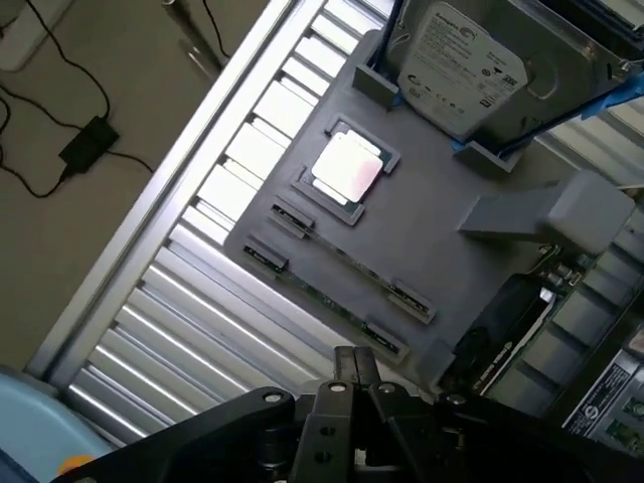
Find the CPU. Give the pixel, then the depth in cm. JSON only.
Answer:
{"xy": [347, 169], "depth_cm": 29.0}

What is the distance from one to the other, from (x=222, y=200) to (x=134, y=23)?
1.147 meters

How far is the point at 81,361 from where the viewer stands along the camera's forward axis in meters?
0.321

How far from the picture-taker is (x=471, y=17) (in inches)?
6.94

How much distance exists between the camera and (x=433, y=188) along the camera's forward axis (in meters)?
0.303

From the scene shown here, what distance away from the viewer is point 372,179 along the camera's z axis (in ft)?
0.953

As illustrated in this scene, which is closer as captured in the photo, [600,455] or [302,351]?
[600,455]

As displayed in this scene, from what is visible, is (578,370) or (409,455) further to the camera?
(578,370)

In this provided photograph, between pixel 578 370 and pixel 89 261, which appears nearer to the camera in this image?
pixel 578 370

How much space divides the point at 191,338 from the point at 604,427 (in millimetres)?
322

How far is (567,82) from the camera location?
0.176m

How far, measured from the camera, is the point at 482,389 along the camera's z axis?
237 mm

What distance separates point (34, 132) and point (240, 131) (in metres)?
1.213

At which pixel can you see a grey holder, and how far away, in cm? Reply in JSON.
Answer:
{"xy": [434, 211], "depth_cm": 30.4}

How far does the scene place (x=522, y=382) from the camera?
0.318 meters

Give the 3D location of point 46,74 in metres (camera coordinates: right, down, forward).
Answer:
(-0.820, -0.512, 1.171)

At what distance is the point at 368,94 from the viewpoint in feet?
0.968

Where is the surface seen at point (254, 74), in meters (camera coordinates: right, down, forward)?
(-0.053, -0.135, 0.311)

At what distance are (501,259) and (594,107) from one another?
0.147m
